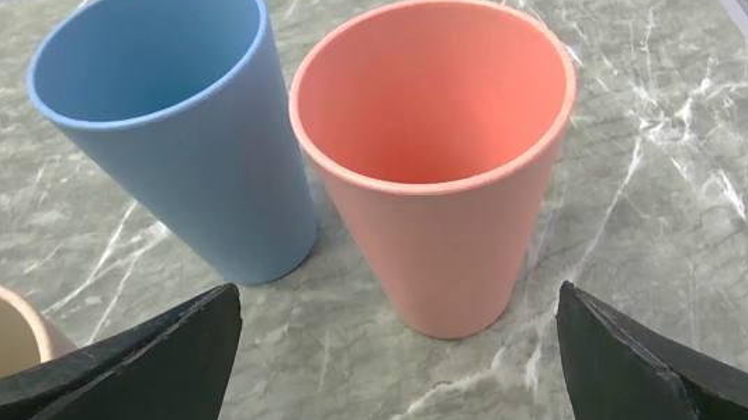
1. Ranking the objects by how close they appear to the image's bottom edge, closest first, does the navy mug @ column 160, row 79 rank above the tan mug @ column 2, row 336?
no
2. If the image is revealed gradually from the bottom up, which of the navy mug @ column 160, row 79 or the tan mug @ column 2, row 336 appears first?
the tan mug
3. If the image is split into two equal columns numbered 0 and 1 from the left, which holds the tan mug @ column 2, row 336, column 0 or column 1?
column 0
